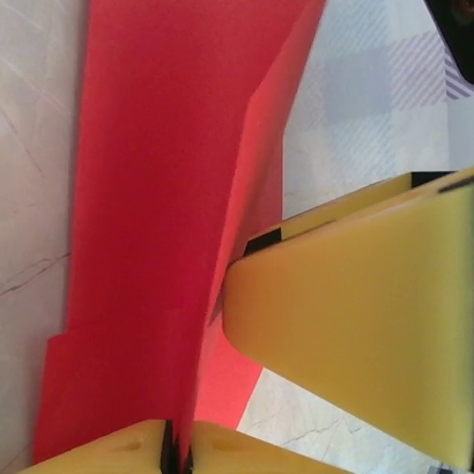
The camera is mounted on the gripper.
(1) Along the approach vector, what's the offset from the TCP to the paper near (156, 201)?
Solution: Close to 27 mm.
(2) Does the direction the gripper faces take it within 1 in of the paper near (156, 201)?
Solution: no
